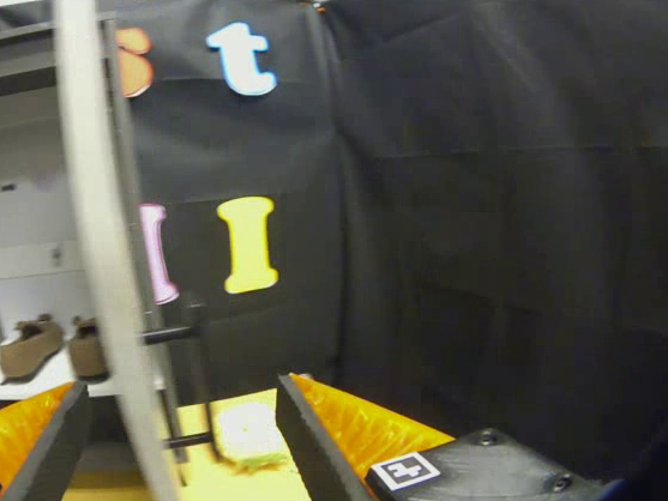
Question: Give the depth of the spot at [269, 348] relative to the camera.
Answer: Looks like 123.6 centimeters.

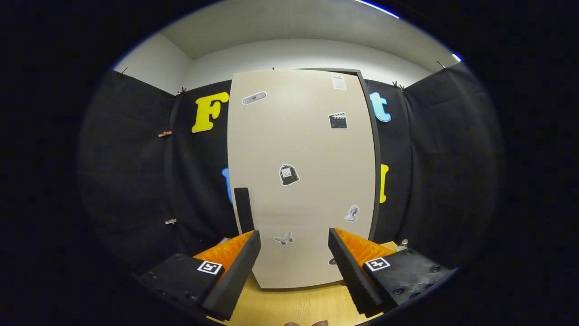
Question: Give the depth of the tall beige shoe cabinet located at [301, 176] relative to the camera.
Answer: Looks like 33.9 centimeters.

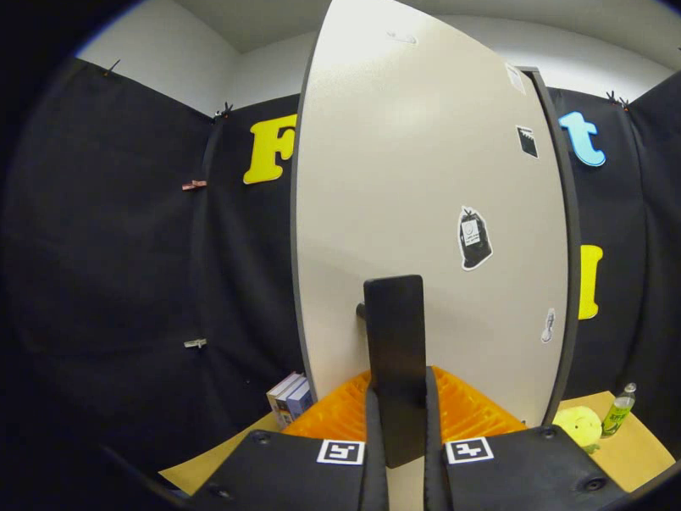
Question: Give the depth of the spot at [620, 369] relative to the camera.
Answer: Looks like 58.6 centimeters.

